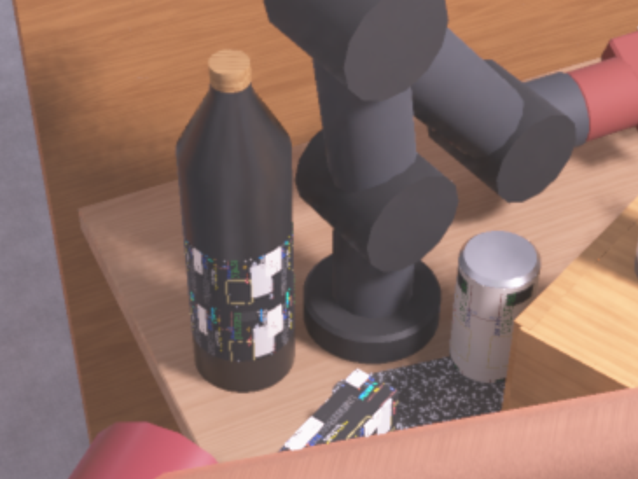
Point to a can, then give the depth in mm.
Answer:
[490, 301], 1207 mm

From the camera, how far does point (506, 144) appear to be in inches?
51.84

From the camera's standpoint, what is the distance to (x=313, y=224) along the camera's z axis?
4.673 ft

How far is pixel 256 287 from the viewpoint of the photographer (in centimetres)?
118.7

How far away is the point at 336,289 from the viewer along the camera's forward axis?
4.235ft

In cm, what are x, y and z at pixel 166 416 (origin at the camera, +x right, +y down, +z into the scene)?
(-18.5, 21.6, 181.9)

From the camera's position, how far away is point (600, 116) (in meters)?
1.370

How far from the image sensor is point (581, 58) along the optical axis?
5.646 feet

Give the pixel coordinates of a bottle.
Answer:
[238, 233]

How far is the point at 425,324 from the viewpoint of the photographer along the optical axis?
1.286 m

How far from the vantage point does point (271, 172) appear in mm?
1120

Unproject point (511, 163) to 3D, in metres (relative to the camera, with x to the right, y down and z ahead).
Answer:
(0.167, -0.066, 1.327)
